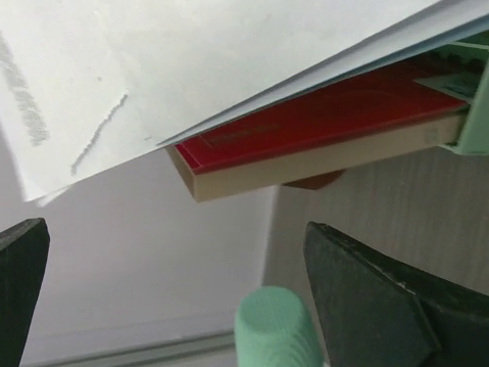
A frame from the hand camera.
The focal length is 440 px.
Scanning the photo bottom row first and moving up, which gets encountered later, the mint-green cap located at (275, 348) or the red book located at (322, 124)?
The red book
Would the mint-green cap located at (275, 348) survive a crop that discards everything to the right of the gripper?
No
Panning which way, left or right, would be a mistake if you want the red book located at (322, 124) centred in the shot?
Left
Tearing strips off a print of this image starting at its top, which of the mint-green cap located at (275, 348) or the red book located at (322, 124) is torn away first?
The red book
